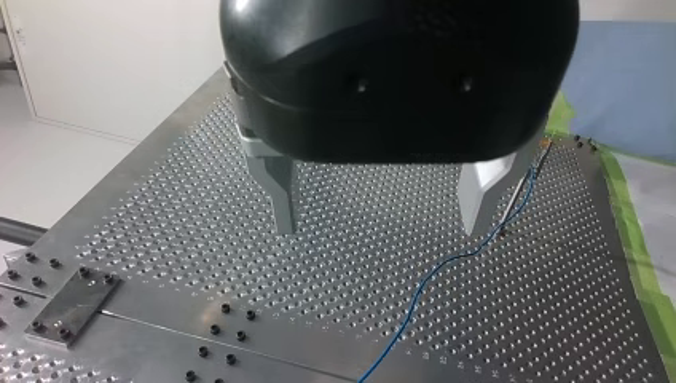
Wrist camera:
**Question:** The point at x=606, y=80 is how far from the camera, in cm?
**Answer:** 126

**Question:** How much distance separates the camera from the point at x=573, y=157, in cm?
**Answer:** 98

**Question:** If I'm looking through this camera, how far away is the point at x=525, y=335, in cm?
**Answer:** 60

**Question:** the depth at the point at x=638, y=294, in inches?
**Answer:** 27

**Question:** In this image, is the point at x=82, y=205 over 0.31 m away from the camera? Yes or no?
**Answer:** Yes

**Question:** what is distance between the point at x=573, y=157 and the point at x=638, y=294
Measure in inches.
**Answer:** 15

